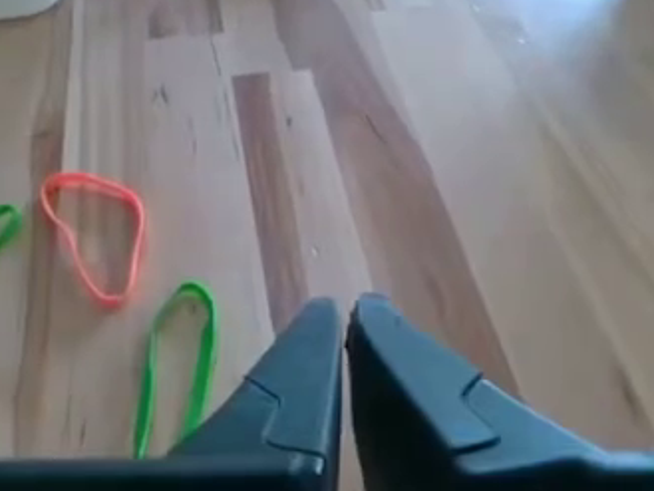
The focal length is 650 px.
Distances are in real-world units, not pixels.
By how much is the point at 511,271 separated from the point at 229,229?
123 millimetres

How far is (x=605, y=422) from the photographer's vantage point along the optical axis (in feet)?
0.800

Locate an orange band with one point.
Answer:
(98,233)

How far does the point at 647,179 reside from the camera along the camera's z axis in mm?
318

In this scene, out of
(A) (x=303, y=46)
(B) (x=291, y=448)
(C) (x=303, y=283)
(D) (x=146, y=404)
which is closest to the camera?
(B) (x=291, y=448)

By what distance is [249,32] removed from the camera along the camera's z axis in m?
0.369

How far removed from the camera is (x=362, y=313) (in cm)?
9.8

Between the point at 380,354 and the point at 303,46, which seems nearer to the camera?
the point at 380,354

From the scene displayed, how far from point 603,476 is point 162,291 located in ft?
0.792

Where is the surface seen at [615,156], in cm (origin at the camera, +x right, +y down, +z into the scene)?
(14.2, -4.5, 32.6)

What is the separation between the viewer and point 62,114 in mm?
320

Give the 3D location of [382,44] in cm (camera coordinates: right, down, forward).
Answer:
(3.2, -11.6, 36.9)

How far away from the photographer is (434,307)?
0.268 metres

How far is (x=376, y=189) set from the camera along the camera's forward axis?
0.994 feet

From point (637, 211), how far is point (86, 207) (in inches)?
9.97

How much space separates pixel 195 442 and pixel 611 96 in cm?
34.9

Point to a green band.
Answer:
(169, 360)

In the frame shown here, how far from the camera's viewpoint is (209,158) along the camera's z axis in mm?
309

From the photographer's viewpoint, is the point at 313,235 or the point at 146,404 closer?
the point at 146,404
